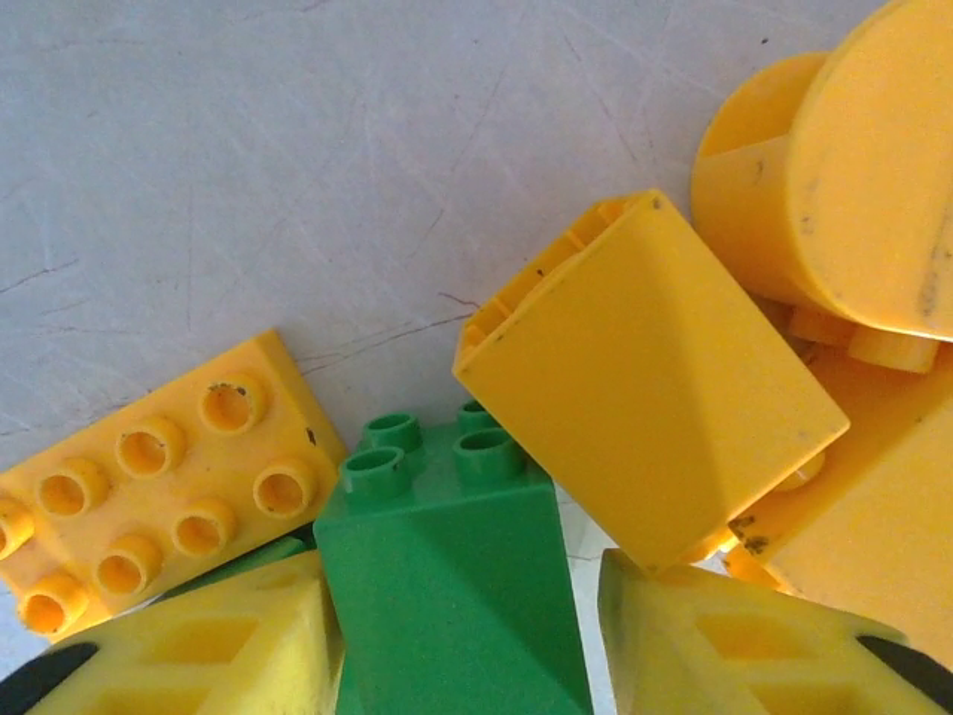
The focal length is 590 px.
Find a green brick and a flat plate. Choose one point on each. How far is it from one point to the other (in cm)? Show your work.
Green brick: at (448, 583), depth ~ 7.6 cm
Flat plate: at (151, 499), depth ~ 9.6 cm
Gap in the image plane ~ 5.0 cm
Depth gap = 9.6 - 7.6 = 2.0 cm
Total distance = sqrt(gap in the image plane**2 + depth gap**2) = sqrt(5.0**2 + 2.0**2) = 5.4 cm
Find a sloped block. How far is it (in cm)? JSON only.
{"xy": [655, 404], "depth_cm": 7.0}
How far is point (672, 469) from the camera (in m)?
0.072
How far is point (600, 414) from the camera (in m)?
0.071
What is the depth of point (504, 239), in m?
0.097
